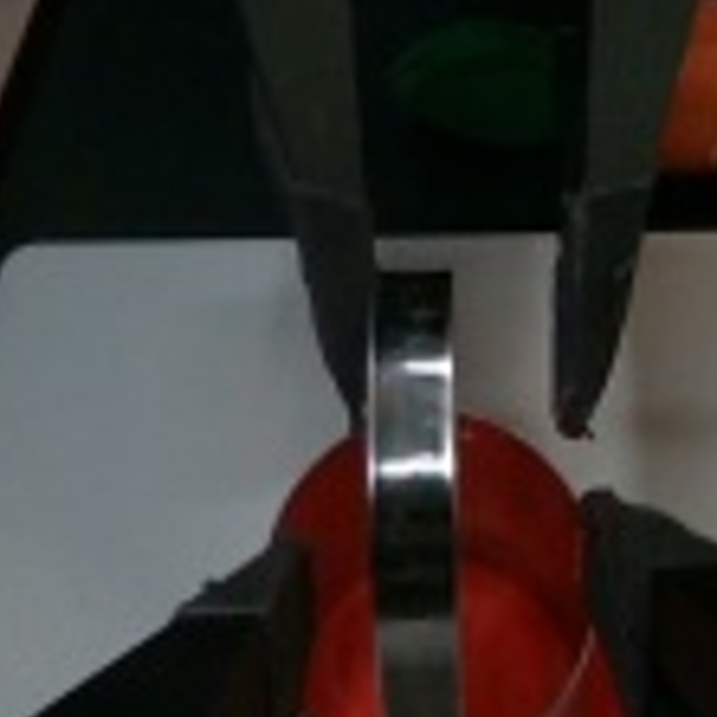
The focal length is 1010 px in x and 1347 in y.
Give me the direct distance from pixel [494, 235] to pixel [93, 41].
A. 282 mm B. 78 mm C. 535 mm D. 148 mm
D
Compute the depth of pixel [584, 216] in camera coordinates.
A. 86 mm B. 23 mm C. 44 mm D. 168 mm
D
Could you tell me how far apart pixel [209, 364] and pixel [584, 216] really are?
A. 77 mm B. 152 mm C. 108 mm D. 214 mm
C
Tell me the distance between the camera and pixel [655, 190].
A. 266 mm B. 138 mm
A
